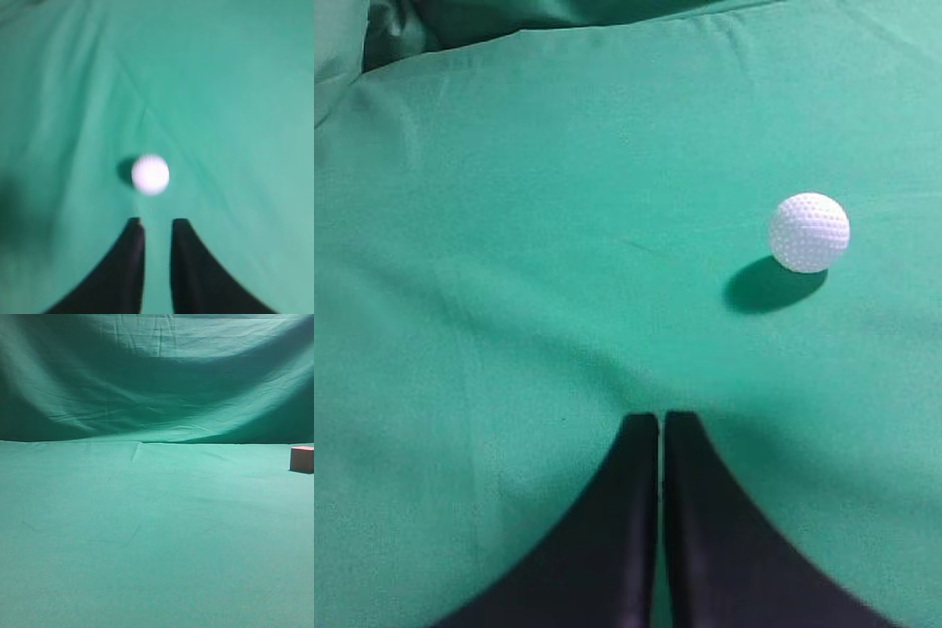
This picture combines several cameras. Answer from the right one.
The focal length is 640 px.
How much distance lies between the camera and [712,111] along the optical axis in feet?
1.49

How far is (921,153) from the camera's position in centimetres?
39.4

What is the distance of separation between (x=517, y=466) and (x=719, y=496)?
20.4 centimetres

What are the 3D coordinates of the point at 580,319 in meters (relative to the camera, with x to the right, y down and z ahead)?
(-0.024, 0.003, 0.326)

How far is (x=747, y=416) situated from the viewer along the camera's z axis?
0.916 feet

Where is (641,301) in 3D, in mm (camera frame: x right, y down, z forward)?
(7, -6, 331)

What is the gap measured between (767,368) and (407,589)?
0.566 feet

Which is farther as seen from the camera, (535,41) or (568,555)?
(535,41)

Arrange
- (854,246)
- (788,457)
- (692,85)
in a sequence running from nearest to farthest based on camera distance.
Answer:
(788,457) → (854,246) → (692,85)

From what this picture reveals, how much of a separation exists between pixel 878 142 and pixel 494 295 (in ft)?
0.85

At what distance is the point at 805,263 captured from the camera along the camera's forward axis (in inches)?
12.49

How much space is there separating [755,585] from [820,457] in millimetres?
208

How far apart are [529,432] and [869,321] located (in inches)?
6.62

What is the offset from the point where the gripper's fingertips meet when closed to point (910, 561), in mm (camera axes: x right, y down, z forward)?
(94, 60, 110)

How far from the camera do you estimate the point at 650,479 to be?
92 mm

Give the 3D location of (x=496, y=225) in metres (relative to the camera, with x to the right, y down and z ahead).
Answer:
(-0.079, -0.053, 0.388)

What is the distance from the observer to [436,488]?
0.905 ft

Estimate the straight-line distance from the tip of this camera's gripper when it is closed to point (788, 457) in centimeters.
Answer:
15.7

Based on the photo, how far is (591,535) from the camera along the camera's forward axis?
0.08 meters

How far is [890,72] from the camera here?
0.47 meters

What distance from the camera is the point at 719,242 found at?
0.36 m

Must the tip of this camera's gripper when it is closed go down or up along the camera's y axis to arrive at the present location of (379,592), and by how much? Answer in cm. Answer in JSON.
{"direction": "down", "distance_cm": 7.6}

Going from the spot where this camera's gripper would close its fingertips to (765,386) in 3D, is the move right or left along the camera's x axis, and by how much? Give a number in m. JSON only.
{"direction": "right", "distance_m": 0.055}

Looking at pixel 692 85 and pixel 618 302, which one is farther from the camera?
pixel 692 85

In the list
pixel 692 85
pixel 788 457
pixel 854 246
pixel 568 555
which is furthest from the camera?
pixel 692 85

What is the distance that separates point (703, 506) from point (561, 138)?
1.312 ft
